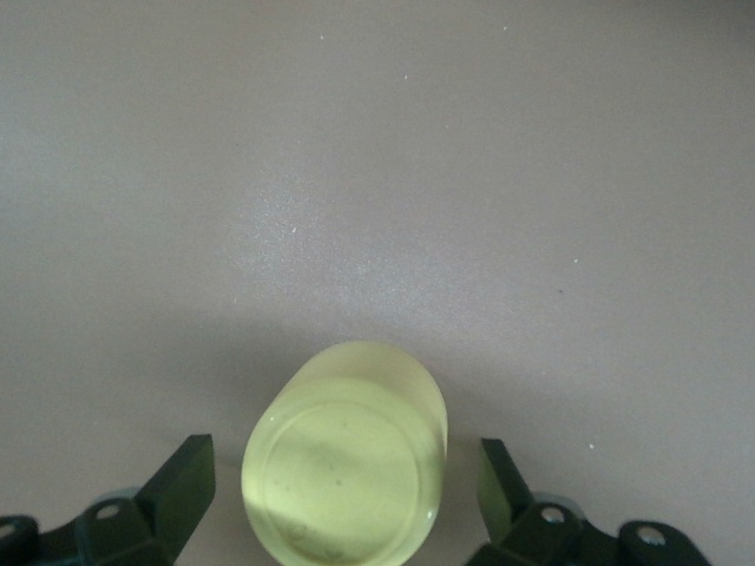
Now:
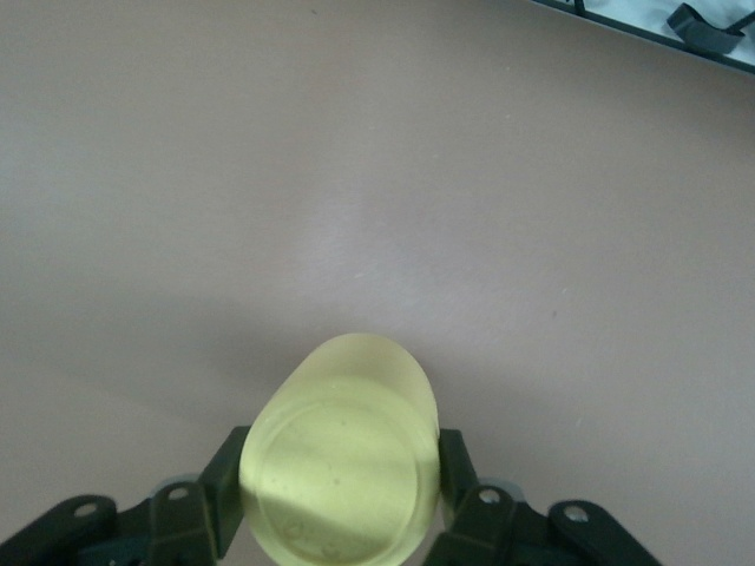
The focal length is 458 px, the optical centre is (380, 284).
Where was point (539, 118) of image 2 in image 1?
[547, 31]
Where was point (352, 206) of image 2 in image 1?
[288, 140]
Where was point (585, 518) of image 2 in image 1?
on the gripper
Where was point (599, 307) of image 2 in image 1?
[624, 287]
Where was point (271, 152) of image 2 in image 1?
[189, 67]
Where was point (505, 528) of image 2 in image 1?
on the gripper
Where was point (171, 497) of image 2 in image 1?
on the gripper
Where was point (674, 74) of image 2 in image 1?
out of view
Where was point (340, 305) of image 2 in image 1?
[264, 270]
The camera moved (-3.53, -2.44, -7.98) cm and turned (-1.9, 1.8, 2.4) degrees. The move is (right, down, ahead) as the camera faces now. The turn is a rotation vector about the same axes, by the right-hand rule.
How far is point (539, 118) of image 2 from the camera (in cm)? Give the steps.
In image 1: (547, 31)
Lens distortion: small
Corrected for the turn = (547, 31) rotated by (1.9, -1.8, -2.4) degrees = (523, 7)
Shift in y = 7 - 118 = -111 px
Pixels from centre = 7 - 284 = -277 px
Depth = (focal length * move down - pixels from centre * move ahead) / shift = (458 * (-2.44) - (-277) * (-7.98)) / (-111) = (-1117.52 - 2210.46) / (-111) = -3327.98 / (-111) = 30.0 cm
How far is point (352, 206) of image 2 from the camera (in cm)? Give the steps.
In image 1: (288, 140)
Lens distortion: small
Corrected for the turn = (288, 140) rotated by (1.9, -1.8, -2.4) degrees = (265, 126)
Shift in x = 265 - 352 = -87 px
Pixels from centre = 265 - 380 = -115 px
Depth = (focal length * move right - pixels from centre * move ahead) / shift = (458 * (-3.53) - (-115) * (-7.98)) / (-87) = (-1616.74 - 917.7) / (-87) = -2534.44 / (-87) = 29.1 cm
